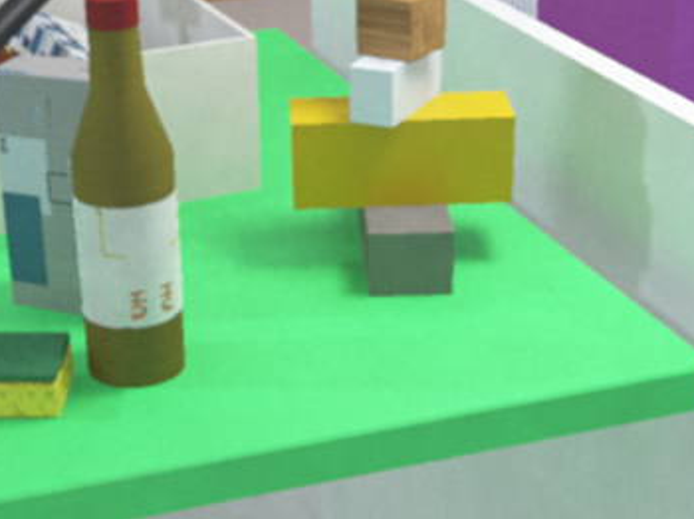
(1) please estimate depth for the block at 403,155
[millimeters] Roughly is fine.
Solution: 1093 millimeters
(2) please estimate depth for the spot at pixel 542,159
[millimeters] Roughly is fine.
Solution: 1258 millimeters
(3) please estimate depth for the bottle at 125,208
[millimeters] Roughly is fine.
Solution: 922 millimeters
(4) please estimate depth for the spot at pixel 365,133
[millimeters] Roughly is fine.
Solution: 1086 millimeters
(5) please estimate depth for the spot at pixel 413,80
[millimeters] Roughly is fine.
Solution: 1089 millimeters
